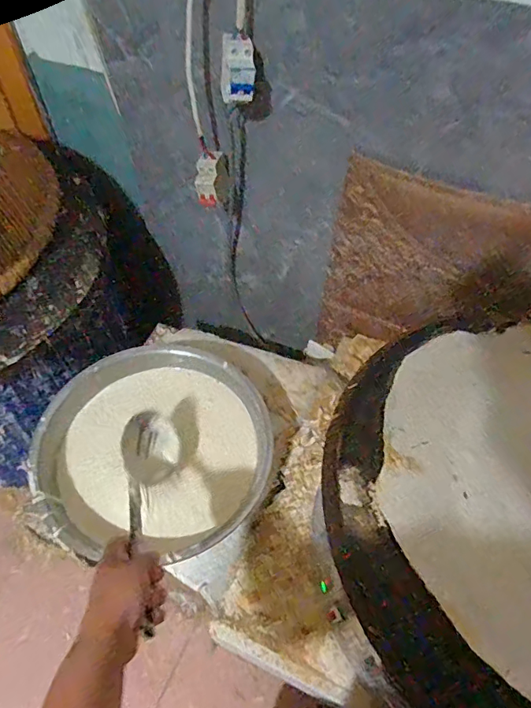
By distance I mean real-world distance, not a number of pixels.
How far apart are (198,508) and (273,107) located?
0.637 metres

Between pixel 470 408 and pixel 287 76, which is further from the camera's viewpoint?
pixel 287 76

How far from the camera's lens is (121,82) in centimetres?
82.1

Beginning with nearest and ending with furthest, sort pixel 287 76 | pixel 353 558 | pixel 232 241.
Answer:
1. pixel 353 558
2. pixel 287 76
3. pixel 232 241

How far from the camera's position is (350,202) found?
78.8 centimetres

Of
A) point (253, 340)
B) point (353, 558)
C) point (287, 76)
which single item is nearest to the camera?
point (353, 558)

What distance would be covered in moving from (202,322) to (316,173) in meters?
0.588

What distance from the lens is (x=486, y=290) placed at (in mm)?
790

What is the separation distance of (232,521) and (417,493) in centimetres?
30.4

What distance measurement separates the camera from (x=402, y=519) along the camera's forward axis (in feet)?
1.656

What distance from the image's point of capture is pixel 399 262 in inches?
32.55

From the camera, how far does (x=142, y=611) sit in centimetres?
43.6

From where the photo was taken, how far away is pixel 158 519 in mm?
737

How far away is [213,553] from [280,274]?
1.894 feet

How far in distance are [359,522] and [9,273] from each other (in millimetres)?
665

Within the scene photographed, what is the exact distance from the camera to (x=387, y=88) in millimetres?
627

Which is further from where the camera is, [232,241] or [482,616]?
[232,241]

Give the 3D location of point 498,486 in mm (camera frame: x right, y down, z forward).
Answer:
(265, 150, 536)

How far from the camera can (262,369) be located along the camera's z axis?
97.4 cm

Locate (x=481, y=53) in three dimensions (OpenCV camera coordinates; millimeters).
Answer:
(253, -351, 549)

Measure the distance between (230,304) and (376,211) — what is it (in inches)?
19.71

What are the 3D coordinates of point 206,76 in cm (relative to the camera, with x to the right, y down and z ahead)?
(-9.2, -42.8, 72.4)

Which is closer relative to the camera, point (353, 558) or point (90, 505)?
point (353, 558)
